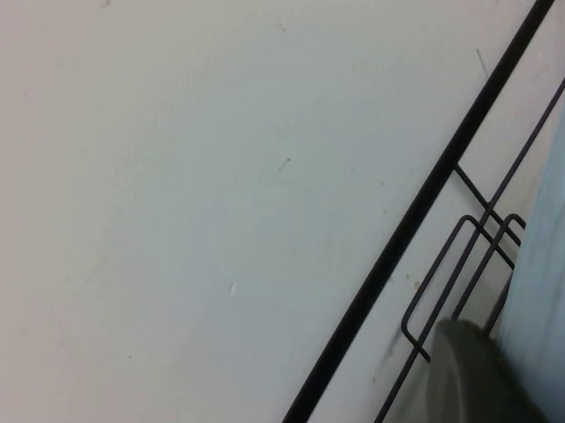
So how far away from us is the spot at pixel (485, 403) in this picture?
Approximately 8.0 centimetres.

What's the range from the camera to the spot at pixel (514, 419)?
Approximately 7.6 centimetres.

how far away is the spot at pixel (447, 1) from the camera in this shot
Approximately 32.8 centimetres.

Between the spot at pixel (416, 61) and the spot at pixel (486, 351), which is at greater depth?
The spot at pixel (416, 61).

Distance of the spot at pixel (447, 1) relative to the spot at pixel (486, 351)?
Approximately 27.7 centimetres.

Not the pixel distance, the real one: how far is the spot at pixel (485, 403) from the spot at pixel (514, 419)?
Approximately 0.5 centimetres.

